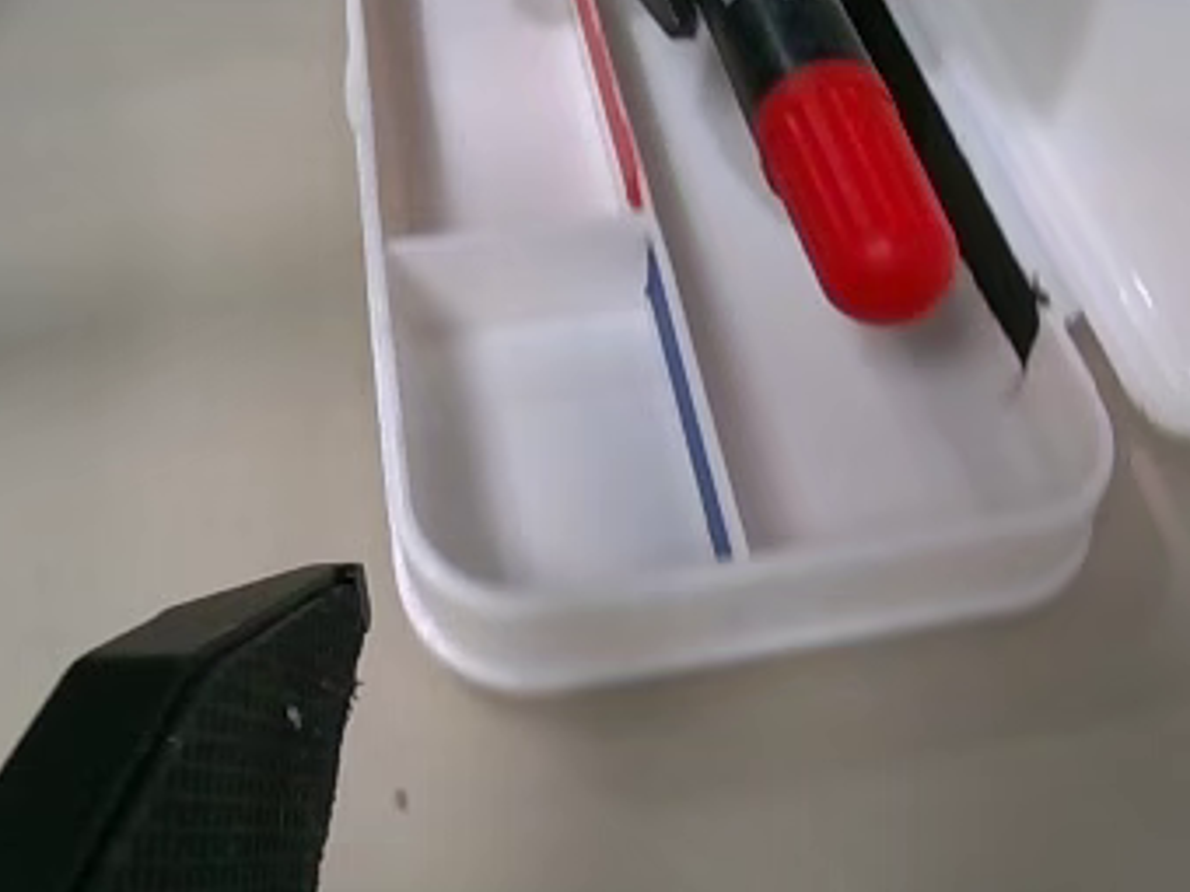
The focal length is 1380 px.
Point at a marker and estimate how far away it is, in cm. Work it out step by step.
Pixel: (841, 166)
Edge pixels: (726, 64), (842, 6)
Apparent size = sqrt((842 - 726)^2 + (64 - 6)^2) = 130 px
True size: about 1.7 cm
Depth = focal length * true size / apparent size = 1380 * 1.7 / 130 = 18.0 cm
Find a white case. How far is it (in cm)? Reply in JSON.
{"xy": [656, 372], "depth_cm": 20.1}
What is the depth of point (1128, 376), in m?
0.185
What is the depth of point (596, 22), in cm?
23.3
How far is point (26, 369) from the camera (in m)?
0.201
